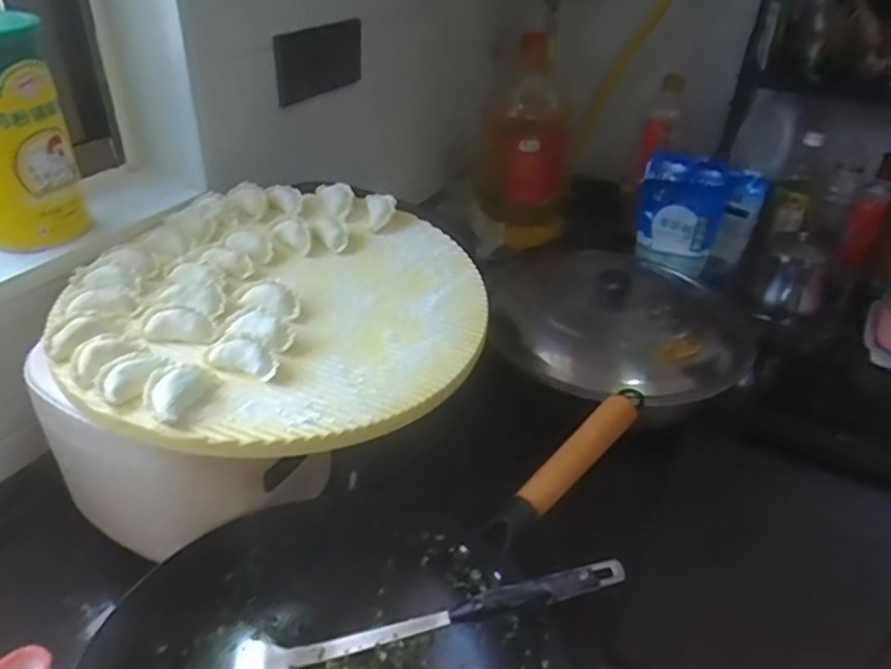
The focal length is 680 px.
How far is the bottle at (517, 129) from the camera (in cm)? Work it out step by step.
Endpoints: (531, 31), (518, 249)
Physical size ≈ 37.3 cm
Apparent size = sqrt((531 - 518)^2 + (249 - 31)^2) = 218 px
Distance = focal length * physical size / apparent size = 680 * 37.3 / 218 = 116.3 cm
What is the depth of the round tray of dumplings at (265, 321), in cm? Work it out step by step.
Endpoints: (46, 321), (487, 321)
Physical size ≈ 41.8 cm
Apparent size = 487 - 46 = 441 px
Distance = focal length * physical size / apparent size = 680 * 41.8 / 441 = 64.5 cm
